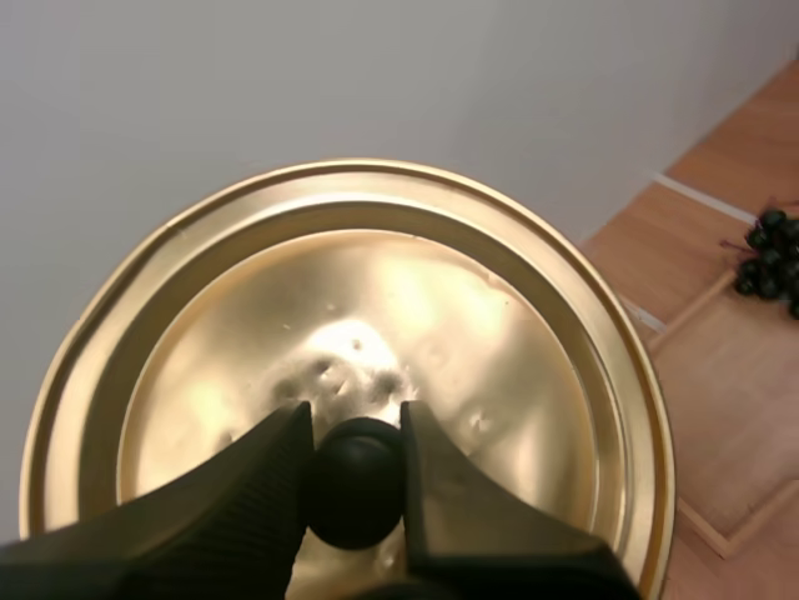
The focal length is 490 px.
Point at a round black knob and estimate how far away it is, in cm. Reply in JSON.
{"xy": [353, 478], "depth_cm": 11.0}
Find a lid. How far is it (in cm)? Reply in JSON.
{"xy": [356, 288], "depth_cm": 14.5}
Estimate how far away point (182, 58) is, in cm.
25.8
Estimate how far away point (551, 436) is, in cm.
13.7
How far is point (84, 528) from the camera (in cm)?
6.2
